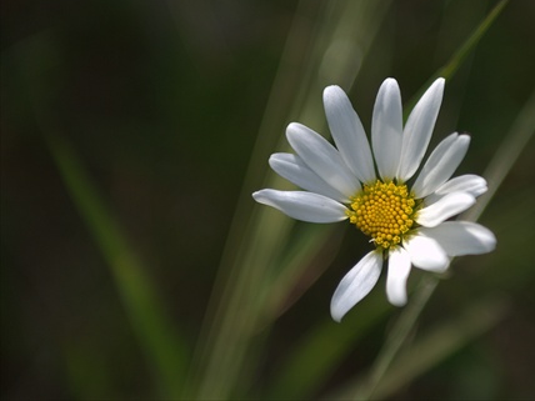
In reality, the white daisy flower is 4 centimeters wide.
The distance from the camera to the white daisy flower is 21 centimeters.
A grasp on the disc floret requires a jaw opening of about 1 centimeter.
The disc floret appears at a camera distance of 20 centimeters.
